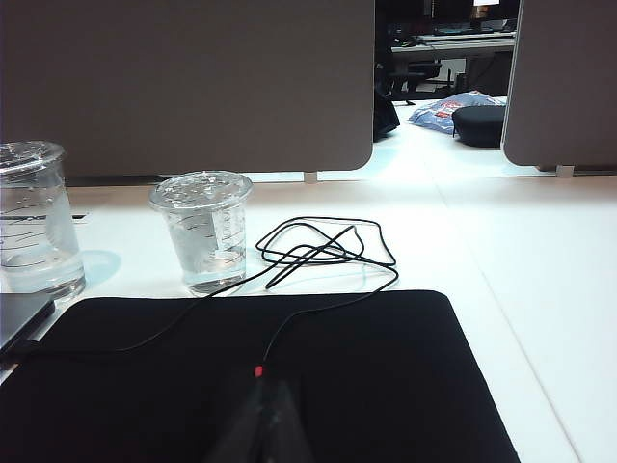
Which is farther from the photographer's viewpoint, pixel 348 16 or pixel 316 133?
pixel 316 133

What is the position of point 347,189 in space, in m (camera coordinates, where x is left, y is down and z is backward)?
(-0.052, -0.063, -0.683)

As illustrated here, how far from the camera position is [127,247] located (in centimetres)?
54.0

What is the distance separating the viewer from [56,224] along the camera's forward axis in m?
0.411

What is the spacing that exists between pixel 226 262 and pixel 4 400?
0.196 metres

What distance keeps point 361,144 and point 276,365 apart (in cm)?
42.7

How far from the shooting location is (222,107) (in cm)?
66.1

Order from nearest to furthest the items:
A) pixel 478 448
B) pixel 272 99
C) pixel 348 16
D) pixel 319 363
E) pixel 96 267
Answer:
pixel 478 448
pixel 319 363
pixel 96 267
pixel 348 16
pixel 272 99

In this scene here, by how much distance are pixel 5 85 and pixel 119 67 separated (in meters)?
0.190

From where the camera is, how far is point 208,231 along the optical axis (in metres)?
0.392

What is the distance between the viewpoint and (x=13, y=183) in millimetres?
372

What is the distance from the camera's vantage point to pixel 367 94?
2.085 ft

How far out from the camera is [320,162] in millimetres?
694

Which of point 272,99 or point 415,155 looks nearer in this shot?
point 272,99

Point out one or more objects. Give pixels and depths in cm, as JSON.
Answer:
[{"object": "black mouse mat", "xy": [290, 358], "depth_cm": 33.8}]

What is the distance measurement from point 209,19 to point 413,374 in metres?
0.527

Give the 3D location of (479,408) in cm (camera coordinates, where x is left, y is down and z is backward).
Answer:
(-10.7, 11.6, -28.6)

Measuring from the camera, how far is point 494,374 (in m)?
0.319
